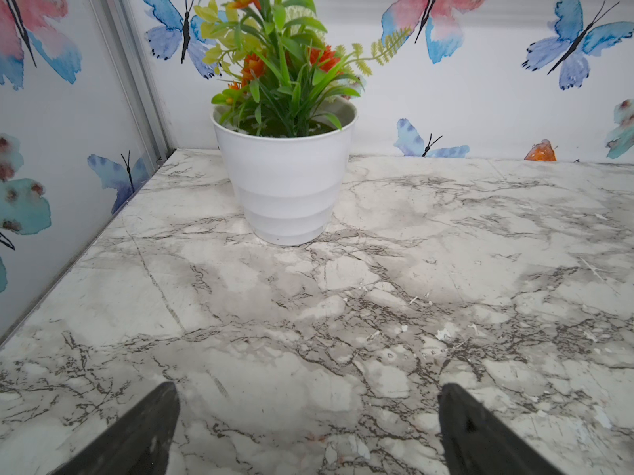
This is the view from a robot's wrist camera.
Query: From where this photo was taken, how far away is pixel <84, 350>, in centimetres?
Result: 19.1 centimetres.
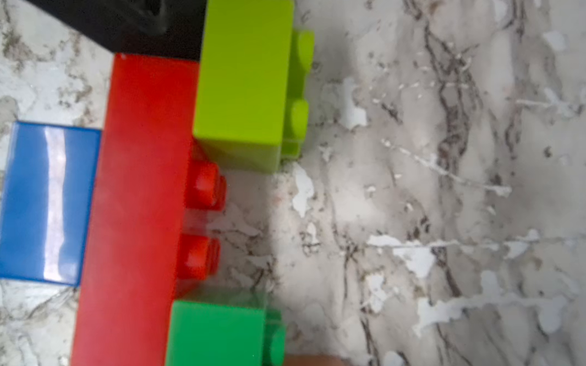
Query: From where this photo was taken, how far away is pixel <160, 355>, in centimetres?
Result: 7.7 centimetres.
